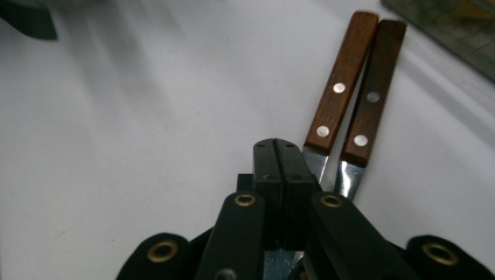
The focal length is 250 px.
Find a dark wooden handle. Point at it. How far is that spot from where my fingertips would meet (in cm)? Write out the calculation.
Where the fingertips would meet: pixel (267, 154), depth ≈ 11.2 cm
Dark wooden handle: pixel (387, 42), depth ≈ 14.2 cm
Ahead = object depth − fingertip depth = 14.2 − 11.2 = 3.0 cm
Right of the fingertips ≈ 7.0 cm
Down from the fingertips ≈ -6.2 cm
Straight-line distance = √(ahead² + right² + down²) = √(3.0² + 7.0² + (-6.2)²) = 9.8 cm
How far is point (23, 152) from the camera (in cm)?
15.4
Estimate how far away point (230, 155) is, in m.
0.14
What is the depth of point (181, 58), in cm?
17.3
